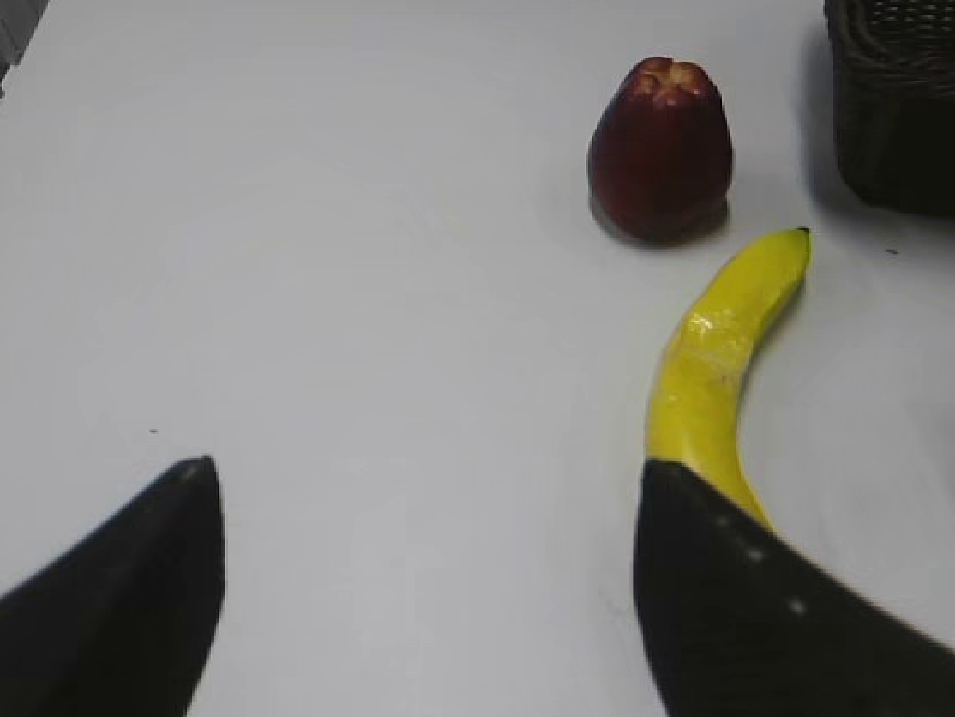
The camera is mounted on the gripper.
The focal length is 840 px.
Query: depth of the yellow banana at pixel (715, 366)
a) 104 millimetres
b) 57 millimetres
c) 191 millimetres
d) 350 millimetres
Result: d
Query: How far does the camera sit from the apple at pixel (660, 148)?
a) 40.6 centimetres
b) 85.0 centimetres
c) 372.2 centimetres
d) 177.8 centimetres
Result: a
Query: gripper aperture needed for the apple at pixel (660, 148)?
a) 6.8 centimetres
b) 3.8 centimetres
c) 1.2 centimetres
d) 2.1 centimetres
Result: a
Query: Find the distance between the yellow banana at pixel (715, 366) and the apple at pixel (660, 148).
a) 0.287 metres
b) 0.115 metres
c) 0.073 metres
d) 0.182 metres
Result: b
